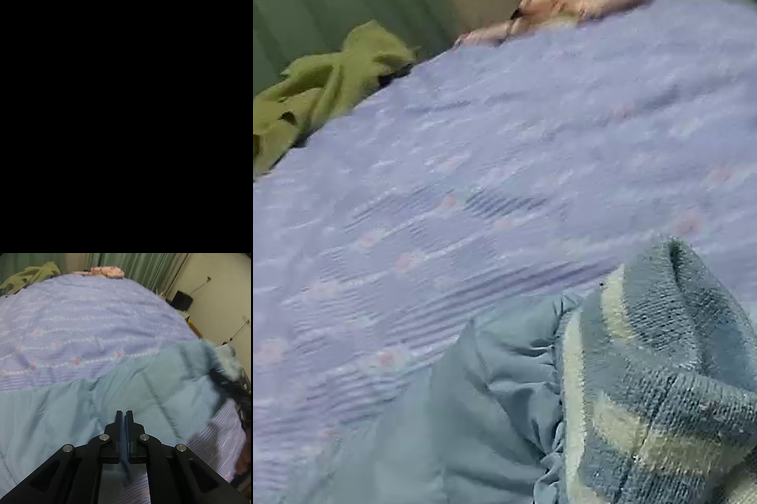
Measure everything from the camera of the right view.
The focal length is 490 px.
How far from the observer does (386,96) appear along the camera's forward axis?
3.060 feet

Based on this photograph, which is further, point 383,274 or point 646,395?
point 383,274

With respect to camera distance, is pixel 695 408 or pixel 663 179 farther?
pixel 663 179

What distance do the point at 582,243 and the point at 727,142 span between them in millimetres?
163

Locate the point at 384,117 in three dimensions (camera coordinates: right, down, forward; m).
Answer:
(-0.216, -0.230, 0.802)

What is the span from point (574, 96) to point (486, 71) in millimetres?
310

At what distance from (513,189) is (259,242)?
1.223 ft

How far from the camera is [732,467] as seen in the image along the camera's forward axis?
71 millimetres

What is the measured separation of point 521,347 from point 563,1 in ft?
3.449

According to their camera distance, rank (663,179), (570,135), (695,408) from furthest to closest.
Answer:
(570,135), (663,179), (695,408)

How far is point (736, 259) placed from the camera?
262 millimetres

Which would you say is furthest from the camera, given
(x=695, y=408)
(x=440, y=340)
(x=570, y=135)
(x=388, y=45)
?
(x=388, y=45)

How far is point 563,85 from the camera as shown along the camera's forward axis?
0.600 meters

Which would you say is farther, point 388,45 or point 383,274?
point 388,45

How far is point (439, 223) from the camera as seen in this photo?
0.404 m

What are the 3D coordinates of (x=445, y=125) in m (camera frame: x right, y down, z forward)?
(-0.083, -0.164, 0.625)

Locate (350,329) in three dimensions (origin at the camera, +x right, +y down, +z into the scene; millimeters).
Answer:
(-116, 51, 347)

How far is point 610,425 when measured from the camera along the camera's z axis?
0.075 meters

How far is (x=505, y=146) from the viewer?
0.486 metres

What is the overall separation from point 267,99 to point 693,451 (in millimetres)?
1320

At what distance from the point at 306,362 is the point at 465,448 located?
0.839ft

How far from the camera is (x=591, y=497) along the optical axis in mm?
77

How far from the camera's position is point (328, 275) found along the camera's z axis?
1.371 feet
